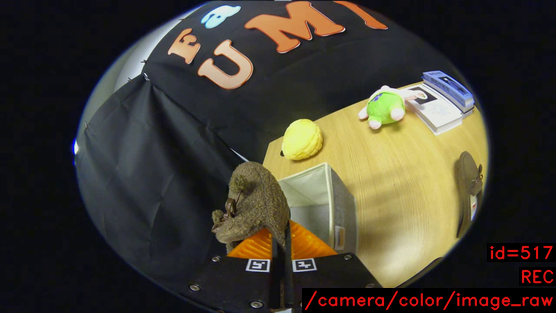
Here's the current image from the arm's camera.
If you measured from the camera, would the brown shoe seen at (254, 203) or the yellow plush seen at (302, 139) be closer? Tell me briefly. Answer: Pretty sure it's the brown shoe.
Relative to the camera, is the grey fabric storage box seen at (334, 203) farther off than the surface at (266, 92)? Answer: no
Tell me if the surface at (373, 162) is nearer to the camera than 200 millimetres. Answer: no
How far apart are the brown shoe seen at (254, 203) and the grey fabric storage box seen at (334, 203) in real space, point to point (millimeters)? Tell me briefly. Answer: ~110 millimetres
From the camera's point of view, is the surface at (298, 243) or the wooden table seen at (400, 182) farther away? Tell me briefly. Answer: I'd go with the wooden table seen at (400, 182).
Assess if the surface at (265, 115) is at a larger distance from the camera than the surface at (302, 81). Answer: yes
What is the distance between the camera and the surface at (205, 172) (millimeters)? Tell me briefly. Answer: 781 millimetres.
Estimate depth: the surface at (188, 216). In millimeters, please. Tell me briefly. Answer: That's 624 millimetres.
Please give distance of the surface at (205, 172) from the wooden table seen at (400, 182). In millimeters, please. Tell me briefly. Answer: Around 914 millimetres.
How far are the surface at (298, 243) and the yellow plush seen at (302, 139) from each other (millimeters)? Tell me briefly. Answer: 402 millimetres
